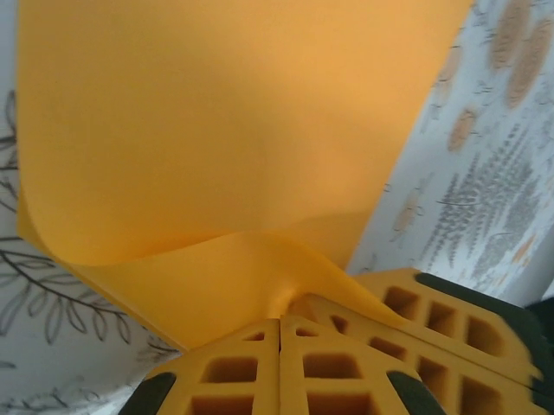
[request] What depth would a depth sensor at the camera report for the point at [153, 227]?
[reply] 2.6 inches
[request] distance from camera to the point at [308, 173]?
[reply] 3.4 inches
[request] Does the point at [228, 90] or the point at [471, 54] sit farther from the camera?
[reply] The point at [471, 54]
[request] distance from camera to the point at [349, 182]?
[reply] 4.0 inches
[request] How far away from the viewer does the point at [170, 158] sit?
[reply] 2.4 inches
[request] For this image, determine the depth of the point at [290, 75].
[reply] 2.8 inches
